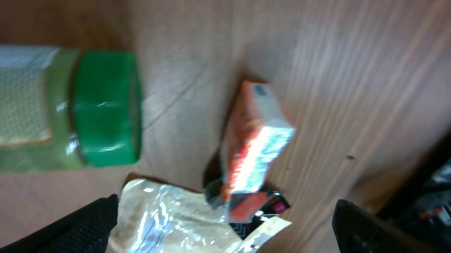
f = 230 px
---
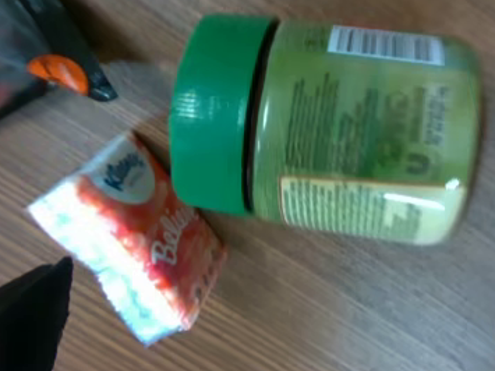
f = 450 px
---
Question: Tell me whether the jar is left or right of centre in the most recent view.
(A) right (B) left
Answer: A

